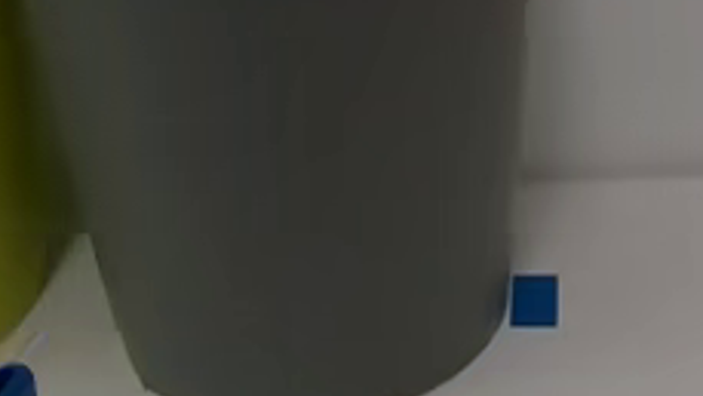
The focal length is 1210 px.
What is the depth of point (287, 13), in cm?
35.9
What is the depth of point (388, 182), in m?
0.398
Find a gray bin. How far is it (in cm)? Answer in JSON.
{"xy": [308, 66], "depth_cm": 36.9}
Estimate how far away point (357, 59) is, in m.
0.373
